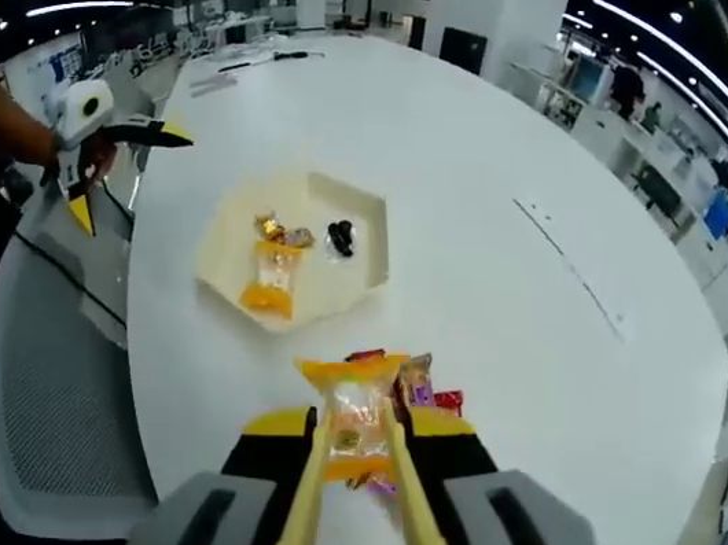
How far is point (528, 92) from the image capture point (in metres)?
2.206

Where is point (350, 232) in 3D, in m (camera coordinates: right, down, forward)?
(-0.015, -0.046, 0.332)

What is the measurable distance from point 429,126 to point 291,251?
43.5cm

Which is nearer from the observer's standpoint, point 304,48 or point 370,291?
point 370,291

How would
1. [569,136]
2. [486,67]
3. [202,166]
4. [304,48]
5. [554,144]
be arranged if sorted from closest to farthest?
[202,166] → [554,144] → [569,136] → [304,48] → [486,67]

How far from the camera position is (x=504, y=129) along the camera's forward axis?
61.5 cm

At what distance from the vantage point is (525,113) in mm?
755

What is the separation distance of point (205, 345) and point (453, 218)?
338mm

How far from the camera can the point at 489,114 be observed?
66.3 cm

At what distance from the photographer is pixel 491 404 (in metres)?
0.235

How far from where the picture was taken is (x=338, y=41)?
118.7cm

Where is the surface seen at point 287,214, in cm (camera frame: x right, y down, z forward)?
(-9.4, -7.2, 34.5)

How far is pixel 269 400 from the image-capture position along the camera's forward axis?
0.731ft

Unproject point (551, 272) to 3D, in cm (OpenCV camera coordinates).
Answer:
(25.9, -0.2, 34.1)

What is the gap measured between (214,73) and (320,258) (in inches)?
39.46

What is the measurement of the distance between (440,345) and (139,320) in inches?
12.76

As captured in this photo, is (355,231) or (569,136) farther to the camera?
(569,136)

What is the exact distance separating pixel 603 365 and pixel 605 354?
1.7 cm

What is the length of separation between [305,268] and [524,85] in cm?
311.7

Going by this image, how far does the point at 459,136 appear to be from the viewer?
0.539 meters

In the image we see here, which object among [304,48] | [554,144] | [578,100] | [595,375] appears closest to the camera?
[595,375]

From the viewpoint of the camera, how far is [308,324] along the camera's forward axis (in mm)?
269

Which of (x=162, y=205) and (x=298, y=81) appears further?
(x=298, y=81)
